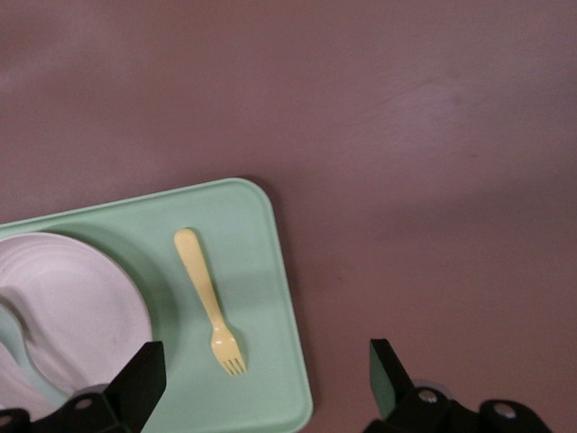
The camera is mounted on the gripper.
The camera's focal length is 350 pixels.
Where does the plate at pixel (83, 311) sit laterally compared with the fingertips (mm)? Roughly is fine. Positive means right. -194
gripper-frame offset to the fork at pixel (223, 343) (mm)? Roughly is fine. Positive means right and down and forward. -54, 84, 171
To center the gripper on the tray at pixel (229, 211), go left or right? left
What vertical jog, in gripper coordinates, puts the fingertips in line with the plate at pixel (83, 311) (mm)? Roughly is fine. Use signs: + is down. 54
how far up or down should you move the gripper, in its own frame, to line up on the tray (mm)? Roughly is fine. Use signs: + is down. -47
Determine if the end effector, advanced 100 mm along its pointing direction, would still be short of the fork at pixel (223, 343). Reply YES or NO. YES
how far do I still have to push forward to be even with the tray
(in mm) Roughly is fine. 164
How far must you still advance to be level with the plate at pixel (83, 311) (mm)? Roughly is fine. 177
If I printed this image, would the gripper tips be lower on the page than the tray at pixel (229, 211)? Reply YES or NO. YES
